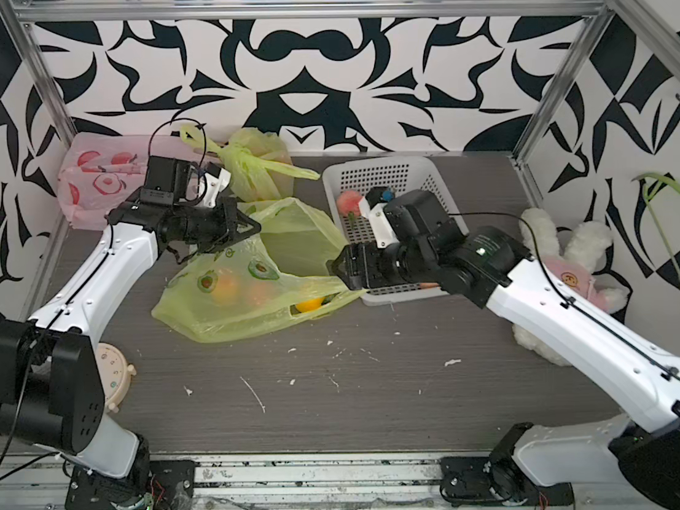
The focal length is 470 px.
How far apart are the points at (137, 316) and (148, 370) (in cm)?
10.8
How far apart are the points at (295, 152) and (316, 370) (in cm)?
57.7
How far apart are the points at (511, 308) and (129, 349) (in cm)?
69.4
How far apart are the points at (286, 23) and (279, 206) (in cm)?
41.6
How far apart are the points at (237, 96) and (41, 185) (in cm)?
50.6
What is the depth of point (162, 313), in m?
0.90
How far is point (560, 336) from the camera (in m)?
0.47
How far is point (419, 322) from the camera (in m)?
0.94
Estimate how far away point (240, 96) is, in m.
1.14
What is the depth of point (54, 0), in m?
0.94
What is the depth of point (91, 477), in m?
0.64
